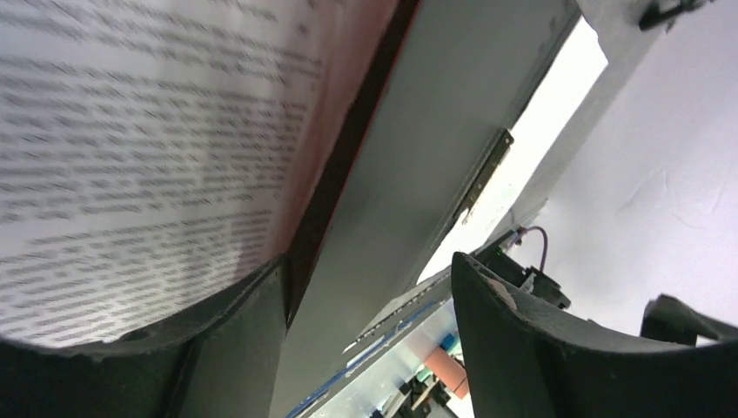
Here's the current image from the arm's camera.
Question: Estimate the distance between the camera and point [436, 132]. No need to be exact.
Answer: From the viewpoint of this photo, point [436, 132] is 23cm away.

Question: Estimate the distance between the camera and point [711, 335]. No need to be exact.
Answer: From the viewpoint of this photo, point [711, 335] is 38cm away.

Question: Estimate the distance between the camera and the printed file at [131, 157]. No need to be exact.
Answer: From the viewpoint of this photo, the printed file at [131, 157] is 11cm away.

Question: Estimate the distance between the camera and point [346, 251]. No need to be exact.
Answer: From the viewpoint of this photo, point [346, 251] is 24cm away.

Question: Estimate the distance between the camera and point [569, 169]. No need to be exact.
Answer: From the viewpoint of this photo, point [569, 169] is 83cm away.

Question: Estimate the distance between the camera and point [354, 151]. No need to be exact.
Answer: From the viewpoint of this photo, point [354, 151] is 18cm away.

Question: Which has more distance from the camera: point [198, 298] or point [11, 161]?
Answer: Between point [11, 161] and point [198, 298], the one lying at greater depth is point [198, 298].

